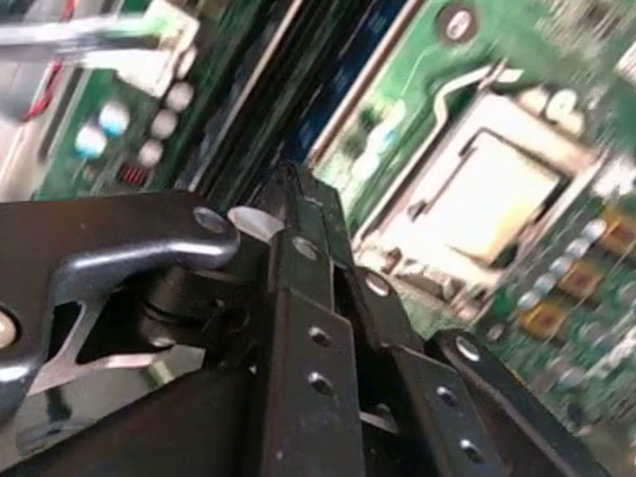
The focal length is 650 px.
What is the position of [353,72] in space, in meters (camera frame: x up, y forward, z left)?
(0.040, 0.159, -0.008)

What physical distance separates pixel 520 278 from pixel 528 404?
10.8cm

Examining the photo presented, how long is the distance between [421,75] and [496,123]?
0.026 metres

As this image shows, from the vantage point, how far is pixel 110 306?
0.109m

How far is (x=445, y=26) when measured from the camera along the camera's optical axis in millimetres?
180

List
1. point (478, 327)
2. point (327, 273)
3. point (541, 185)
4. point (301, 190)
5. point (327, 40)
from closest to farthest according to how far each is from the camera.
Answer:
point (327, 273), point (301, 190), point (327, 40), point (541, 185), point (478, 327)

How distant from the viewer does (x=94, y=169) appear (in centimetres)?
18.7

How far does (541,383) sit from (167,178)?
0.508 feet

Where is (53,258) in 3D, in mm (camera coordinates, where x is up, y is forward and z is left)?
(-3, 83, 35)

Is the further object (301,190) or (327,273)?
(301,190)

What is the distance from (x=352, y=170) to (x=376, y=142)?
0.036 ft

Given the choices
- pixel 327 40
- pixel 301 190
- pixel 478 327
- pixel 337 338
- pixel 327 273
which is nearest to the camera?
pixel 337 338

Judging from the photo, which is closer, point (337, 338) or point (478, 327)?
point (337, 338)

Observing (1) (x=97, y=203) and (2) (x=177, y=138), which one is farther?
(2) (x=177, y=138)

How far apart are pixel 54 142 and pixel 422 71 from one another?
0.109 metres

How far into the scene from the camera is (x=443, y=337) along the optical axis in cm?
12.3

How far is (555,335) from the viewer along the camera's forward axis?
9.35 inches

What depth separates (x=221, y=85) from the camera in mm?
175

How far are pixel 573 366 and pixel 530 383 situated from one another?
0.016 meters

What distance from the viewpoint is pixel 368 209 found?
0.204 m

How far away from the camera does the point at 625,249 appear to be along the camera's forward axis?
21.8 centimetres

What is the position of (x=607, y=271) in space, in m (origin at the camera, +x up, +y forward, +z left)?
(-0.011, 0.224, -0.095)

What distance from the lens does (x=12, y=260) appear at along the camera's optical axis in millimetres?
78
